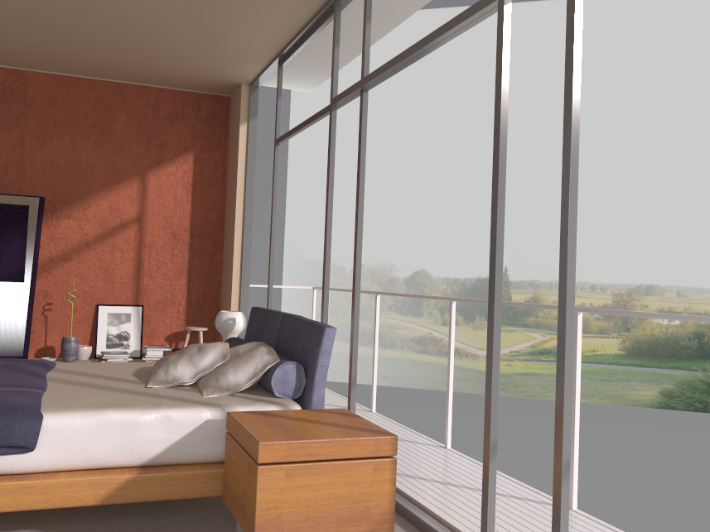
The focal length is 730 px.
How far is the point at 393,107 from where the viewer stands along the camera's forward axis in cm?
2476

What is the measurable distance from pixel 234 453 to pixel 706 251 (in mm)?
21358

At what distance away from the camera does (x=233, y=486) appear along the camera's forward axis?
10.2ft

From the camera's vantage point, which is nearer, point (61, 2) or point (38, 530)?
point (38, 530)

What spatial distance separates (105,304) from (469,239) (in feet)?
56.9

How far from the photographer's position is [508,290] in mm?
23324

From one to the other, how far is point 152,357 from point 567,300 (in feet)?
18.1

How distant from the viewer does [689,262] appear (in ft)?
70.9

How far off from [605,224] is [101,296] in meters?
18.1

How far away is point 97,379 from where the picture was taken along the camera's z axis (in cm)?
413

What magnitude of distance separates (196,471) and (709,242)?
2137 centimetres

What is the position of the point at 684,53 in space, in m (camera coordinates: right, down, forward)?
(9.97, -6.44, 21.81)

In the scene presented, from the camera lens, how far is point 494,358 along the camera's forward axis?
9.71 feet

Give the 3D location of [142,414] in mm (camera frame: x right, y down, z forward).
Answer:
(-938, 657, 3286)

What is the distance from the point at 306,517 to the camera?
9.17 feet

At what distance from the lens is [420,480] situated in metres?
4.11

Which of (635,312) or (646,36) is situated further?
(646,36)

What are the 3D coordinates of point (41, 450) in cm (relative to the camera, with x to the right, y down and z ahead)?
(-131, 78, 314)

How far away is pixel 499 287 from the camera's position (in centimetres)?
297

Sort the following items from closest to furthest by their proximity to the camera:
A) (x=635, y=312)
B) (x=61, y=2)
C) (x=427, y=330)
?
1. (x=635, y=312)
2. (x=61, y=2)
3. (x=427, y=330)

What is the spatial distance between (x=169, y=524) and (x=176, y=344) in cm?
455

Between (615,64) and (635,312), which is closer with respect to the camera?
(635,312)

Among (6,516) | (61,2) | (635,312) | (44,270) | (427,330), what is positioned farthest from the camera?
(427,330)
